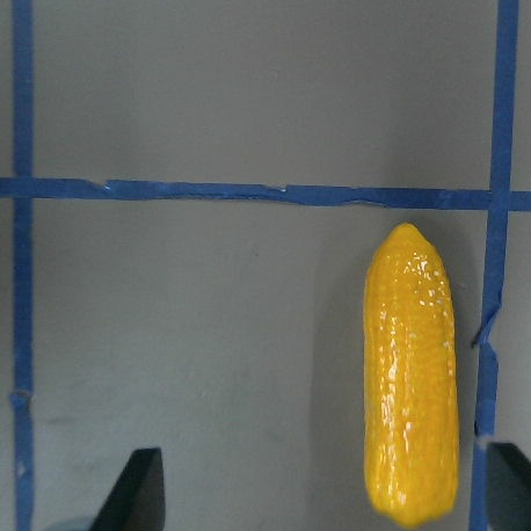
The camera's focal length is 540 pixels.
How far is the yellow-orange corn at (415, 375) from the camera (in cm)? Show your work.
Physical size: about 4.0 cm
Opposite edges: (364, 376), (455, 375)
Size in pixels = sqrt((455 - 364)^2 + (376 - 375)^2) = 91 px
Depth = focal length * physical size / size in pixels = 540 * 4.0 / 91 = 23.7 cm
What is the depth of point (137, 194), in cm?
26.5
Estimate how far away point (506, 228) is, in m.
0.27
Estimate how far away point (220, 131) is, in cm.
26.2
